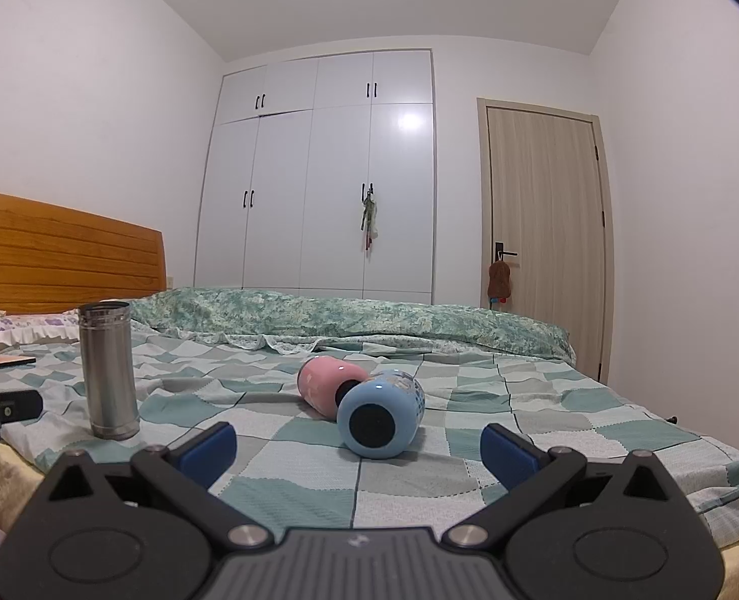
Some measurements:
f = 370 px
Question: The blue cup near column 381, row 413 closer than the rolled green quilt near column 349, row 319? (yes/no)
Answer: Yes.

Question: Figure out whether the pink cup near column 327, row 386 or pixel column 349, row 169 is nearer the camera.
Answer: The pink cup near column 327, row 386.

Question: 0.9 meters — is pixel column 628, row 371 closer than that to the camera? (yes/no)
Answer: No.

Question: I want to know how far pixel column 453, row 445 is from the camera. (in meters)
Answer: 0.384 meters.

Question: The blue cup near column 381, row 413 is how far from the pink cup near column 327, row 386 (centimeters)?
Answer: 14.8 centimeters.

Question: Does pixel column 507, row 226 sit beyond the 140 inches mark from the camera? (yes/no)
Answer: No.

